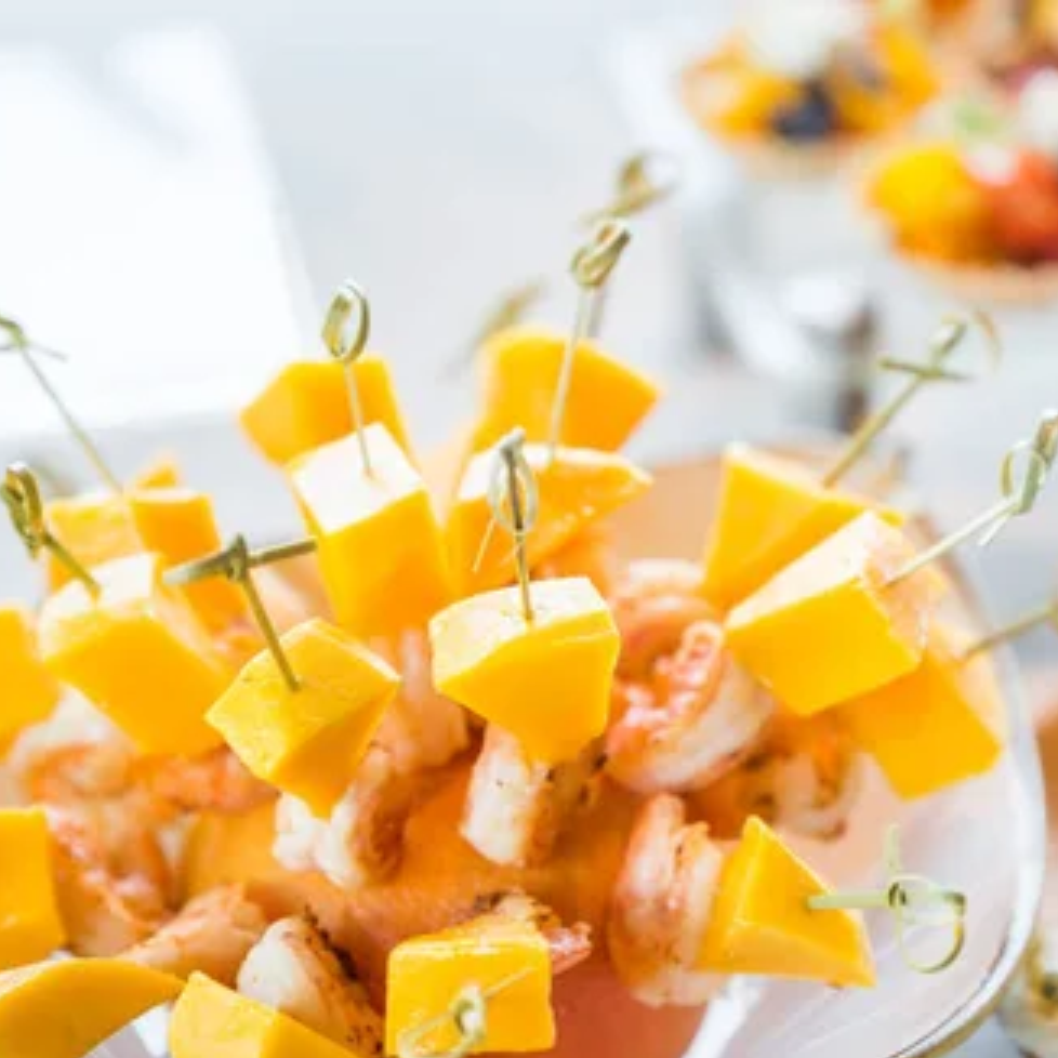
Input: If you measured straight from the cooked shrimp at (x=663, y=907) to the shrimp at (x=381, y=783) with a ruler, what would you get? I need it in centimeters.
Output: 4.5 centimeters
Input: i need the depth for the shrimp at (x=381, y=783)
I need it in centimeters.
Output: 51.2 centimeters
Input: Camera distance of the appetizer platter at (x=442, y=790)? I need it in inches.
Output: 20.6 inches
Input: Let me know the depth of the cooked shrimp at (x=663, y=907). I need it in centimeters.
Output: 51.1 centimeters
